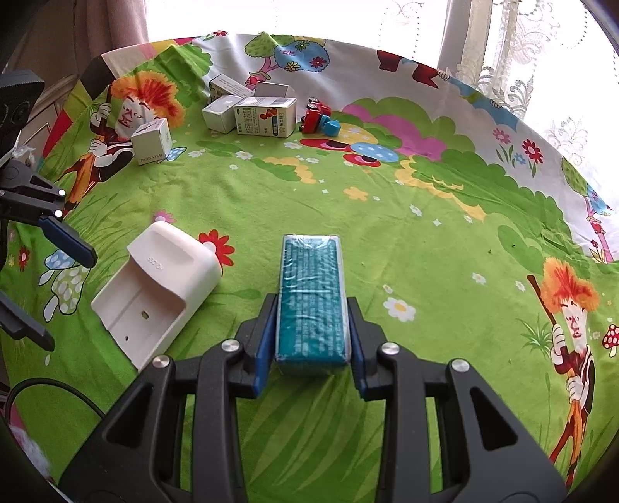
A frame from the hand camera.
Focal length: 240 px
- How wide does the hand have to open to take the teal box, in metres?
- 0.030 meters
- How far off is the teal box from whoever took this picture, in metres?
- 0.101 meters
